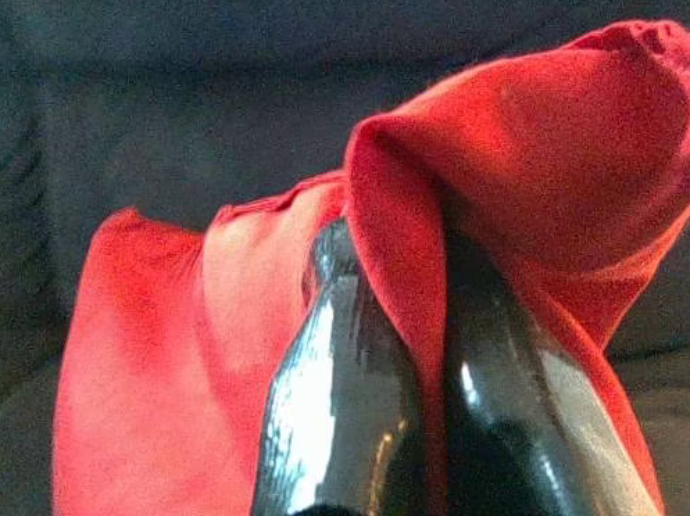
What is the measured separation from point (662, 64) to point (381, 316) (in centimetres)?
4.6

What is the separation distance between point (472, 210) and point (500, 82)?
0.016 meters

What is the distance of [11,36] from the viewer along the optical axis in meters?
0.539

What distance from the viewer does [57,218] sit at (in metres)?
0.594

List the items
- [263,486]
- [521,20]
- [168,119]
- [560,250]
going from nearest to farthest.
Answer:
1. [263,486]
2. [560,250]
3. [521,20]
4. [168,119]

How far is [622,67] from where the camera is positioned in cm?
7.0

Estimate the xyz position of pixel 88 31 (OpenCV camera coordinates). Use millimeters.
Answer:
(-227, -200, 487)

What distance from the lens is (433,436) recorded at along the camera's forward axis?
2.42 inches

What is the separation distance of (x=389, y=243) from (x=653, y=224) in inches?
1.50

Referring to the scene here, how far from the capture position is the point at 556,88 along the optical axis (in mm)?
70

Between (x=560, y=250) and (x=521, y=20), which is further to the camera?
(x=521, y=20)

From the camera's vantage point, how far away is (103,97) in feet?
1.700

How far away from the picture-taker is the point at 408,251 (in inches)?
2.55

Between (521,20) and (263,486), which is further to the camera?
(521,20)

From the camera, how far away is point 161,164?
496mm

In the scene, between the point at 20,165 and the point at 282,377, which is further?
the point at 20,165

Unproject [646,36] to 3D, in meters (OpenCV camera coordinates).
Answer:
(0.038, -0.028, 0.070)

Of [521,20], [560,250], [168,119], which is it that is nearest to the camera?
[560,250]

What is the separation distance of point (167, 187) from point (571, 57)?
467mm

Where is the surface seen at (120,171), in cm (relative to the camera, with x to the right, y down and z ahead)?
(-21.3, -8.2, 52.8)

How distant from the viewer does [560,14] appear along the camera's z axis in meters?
0.308

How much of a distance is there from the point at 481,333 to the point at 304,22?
0.363 meters

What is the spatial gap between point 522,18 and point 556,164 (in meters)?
0.285
